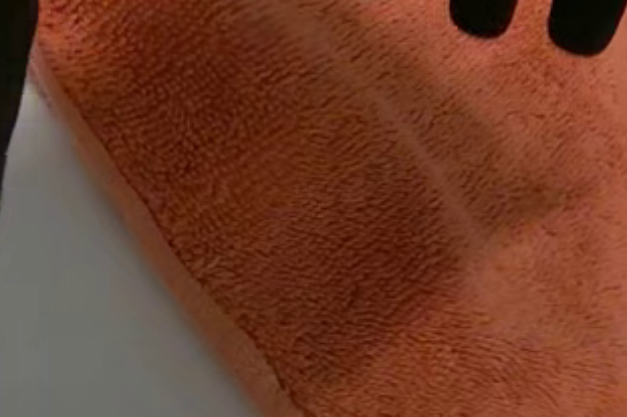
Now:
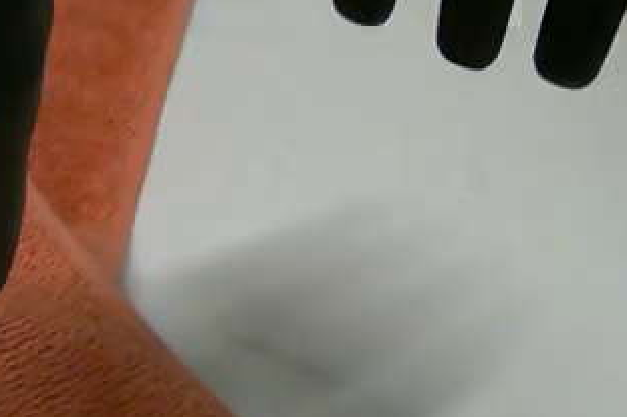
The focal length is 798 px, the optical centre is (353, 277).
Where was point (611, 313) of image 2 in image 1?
out of view
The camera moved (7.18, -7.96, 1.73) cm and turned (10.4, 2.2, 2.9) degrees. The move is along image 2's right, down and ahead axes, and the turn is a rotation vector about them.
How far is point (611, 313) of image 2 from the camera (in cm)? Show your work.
Match in image 1: out of view, so can't triangulate
Depth by eye ~ 37.8 cm
